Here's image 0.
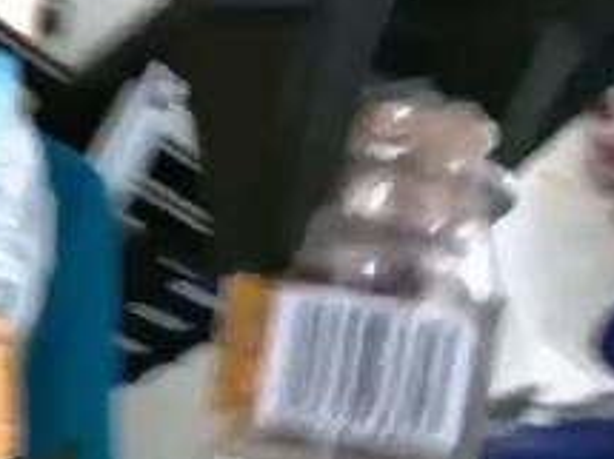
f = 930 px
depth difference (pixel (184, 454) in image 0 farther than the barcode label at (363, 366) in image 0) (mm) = 1745
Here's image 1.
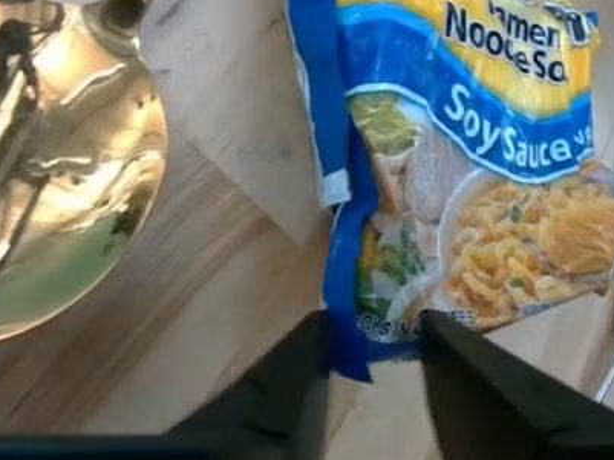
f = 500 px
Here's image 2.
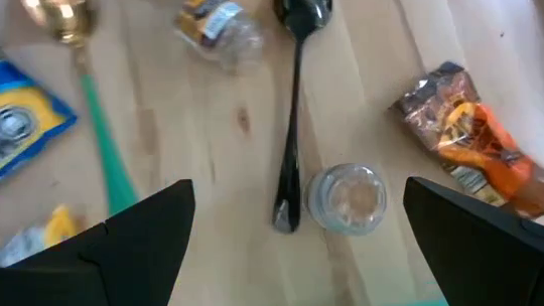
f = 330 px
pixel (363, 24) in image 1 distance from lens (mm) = 103
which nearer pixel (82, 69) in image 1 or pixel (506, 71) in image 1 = pixel (82, 69) in image 1
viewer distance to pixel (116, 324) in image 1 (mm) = 101
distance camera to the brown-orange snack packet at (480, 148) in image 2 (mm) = 216
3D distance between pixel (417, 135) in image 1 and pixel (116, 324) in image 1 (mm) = 73
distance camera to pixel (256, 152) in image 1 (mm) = 120
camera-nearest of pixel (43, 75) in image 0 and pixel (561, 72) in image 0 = pixel (561, 72) in image 0
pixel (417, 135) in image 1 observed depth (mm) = 104
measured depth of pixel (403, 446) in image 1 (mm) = 155
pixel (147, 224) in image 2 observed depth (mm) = 76
